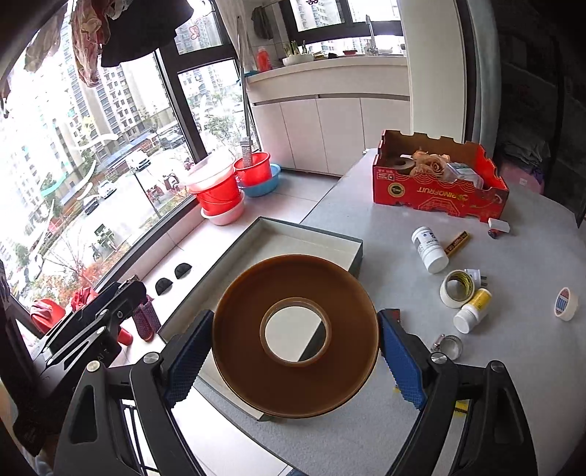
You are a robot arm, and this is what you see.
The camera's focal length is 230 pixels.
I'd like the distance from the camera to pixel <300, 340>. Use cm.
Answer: 27.9 centimeters.
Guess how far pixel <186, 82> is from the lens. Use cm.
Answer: 109.4 centimeters.
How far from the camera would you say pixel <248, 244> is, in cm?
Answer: 41.8 centimeters.
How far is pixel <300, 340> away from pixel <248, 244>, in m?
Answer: 0.212 meters.
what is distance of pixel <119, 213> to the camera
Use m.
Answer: 1.146 meters.
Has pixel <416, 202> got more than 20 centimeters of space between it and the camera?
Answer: Yep.
